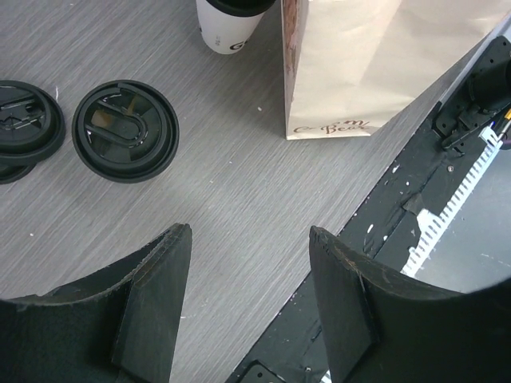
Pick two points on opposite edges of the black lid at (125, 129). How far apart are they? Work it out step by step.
Physical span: about 8.4 cm
Opposite edges: (125, 80), (125, 182)
Span in the image = 182 - 80 = 102 px
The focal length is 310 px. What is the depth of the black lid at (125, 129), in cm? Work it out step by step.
Distance from the camera = focal length * physical span / span in the image = 310 * 8.4 / 102 = 25.5 cm
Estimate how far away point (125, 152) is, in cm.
25.8
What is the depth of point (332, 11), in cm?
17.6
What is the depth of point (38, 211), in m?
0.350
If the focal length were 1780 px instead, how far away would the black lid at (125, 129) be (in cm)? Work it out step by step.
Distance from the camera = focal length * physical span / span in the image = 1780 * 8.4 / 102 = 146.6 cm
